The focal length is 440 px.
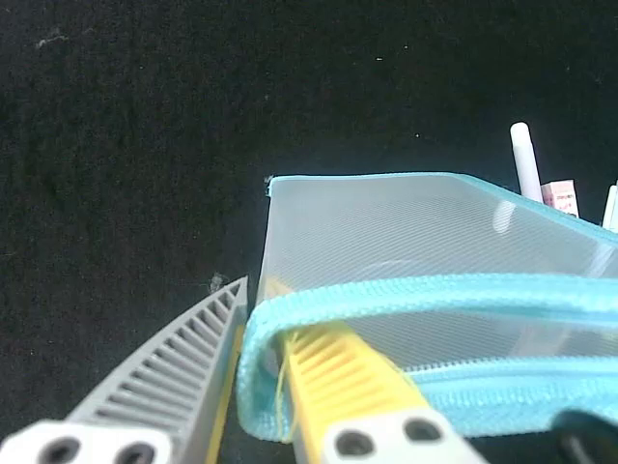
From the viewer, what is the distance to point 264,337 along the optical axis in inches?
4.04

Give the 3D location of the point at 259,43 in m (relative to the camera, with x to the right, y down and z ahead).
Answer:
(-0.027, -0.126, 0.303)

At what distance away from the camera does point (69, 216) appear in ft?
0.964

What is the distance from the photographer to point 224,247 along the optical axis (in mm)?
294

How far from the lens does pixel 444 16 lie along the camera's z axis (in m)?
0.307

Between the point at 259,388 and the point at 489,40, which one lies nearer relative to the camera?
the point at 259,388

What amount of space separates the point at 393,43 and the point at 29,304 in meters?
0.302

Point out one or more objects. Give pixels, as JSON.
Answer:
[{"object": "pouch", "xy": [415, 242]}]

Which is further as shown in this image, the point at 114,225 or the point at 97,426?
the point at 114,225

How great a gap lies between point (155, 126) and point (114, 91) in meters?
0.037

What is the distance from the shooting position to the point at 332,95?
303 millimetres

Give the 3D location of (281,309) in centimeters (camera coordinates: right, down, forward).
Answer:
(-0.4, 2.0, 10.5)

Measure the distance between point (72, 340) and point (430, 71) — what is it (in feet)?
0.988

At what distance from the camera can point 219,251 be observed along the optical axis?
29.3 cm

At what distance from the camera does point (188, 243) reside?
0.294 meters

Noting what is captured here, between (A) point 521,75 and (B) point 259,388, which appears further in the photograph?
(A) point 521,75

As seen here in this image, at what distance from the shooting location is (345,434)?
0.245ft

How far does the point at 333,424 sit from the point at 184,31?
0.295 meters
